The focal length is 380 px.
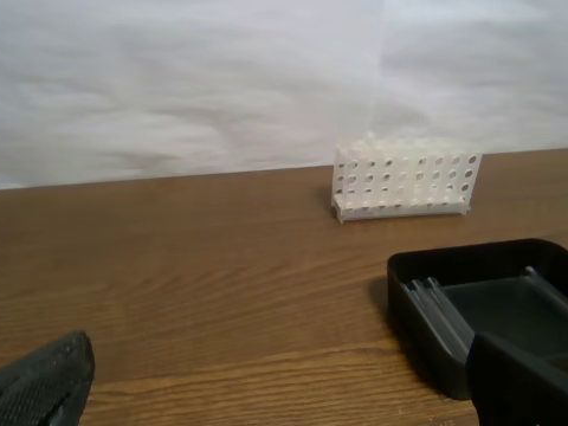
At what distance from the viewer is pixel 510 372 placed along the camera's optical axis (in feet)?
0.261

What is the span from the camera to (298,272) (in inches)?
16.03

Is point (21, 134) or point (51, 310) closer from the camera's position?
point (51, 310)

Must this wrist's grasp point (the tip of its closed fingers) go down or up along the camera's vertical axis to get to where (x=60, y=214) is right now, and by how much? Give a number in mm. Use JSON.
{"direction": "up", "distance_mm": 34}

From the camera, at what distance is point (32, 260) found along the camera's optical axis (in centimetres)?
42.1

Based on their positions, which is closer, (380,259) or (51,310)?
(51,310)

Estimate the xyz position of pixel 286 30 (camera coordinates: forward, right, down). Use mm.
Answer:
(549, 4, -262)

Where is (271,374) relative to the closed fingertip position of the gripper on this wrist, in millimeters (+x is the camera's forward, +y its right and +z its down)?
(199, -8, 89)

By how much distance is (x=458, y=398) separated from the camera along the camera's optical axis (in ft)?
0.909

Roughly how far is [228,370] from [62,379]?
0.232 m

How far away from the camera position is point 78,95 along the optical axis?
1.777 feet

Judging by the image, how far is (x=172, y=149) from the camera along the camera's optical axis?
23.83 inches

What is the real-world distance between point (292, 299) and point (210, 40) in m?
0.384

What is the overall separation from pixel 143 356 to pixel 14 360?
105 millimetres

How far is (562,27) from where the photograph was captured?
2.041ft

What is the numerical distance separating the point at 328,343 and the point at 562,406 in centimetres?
26.9

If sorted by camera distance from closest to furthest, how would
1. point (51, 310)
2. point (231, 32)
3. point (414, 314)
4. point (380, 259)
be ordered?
point (414, 314) < point (51, 310) < point (380, 259) < point (231, 32)

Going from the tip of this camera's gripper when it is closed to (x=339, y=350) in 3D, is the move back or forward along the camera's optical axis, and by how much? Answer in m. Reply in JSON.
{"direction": "forward", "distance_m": 0.221}

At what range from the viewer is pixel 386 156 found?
1.548 ft

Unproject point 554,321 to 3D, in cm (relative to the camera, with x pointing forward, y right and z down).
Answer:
(34.5, 24.4, 9.8)

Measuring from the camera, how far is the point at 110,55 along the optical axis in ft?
1.720

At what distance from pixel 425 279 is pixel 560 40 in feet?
1.769

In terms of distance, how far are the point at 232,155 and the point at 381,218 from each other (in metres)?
0.264

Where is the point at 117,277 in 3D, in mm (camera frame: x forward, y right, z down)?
(399, -175, 68)

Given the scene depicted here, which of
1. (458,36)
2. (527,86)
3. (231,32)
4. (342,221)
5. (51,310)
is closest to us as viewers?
(51,310)

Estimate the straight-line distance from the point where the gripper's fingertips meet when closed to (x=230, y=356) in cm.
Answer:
23.2

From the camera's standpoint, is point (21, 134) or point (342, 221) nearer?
point (342, 221)
